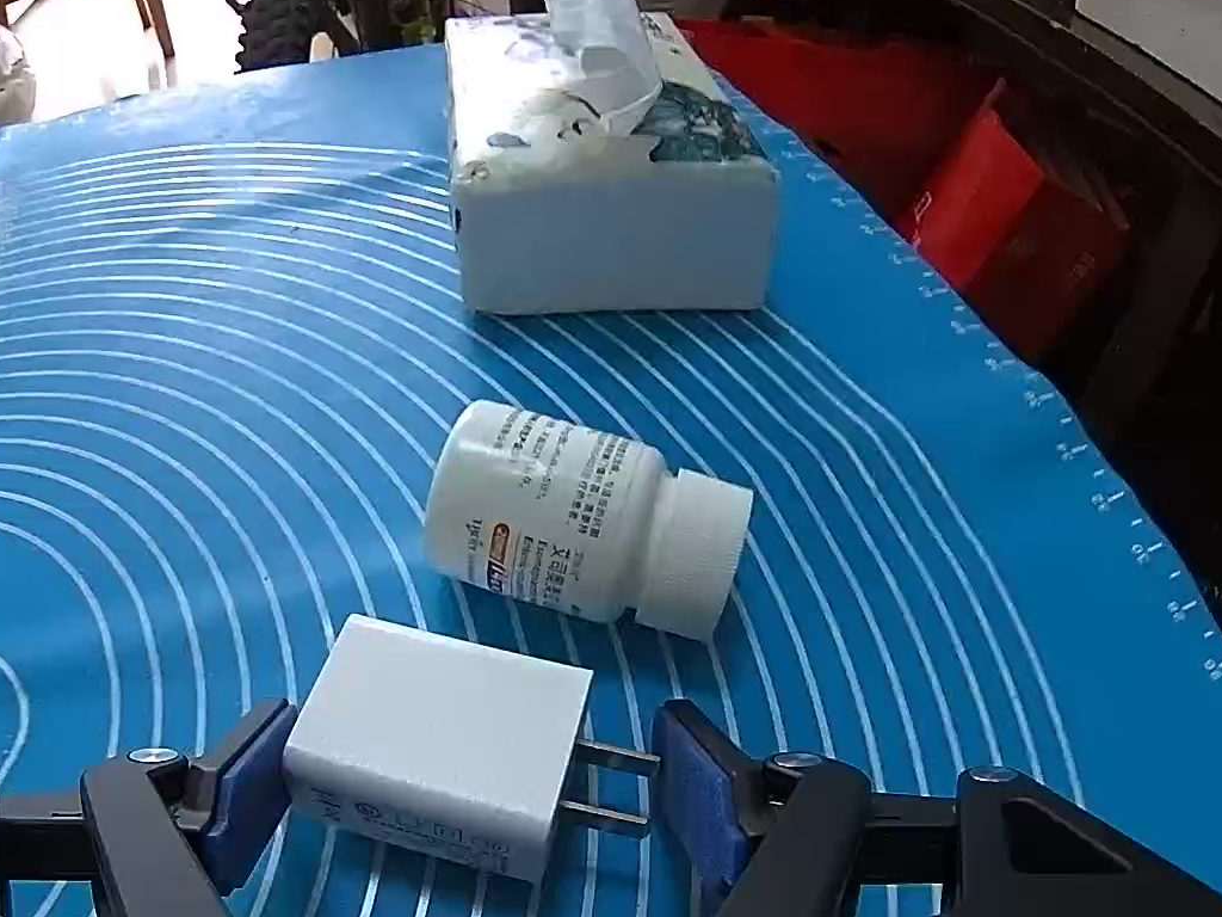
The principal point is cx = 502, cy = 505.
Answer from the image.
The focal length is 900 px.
1. What translation vector, in cm, points from the camera to the small white adapter? Axes: x right, y down, z forward.
(-0.5, 3.2, 12.0)
2. Tell me the coordinates of the white pill bottle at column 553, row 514 in the camera's frame of reference, where the axes are x right, y down, z forward, in cm.
(1.3, 0.0, 16.1)
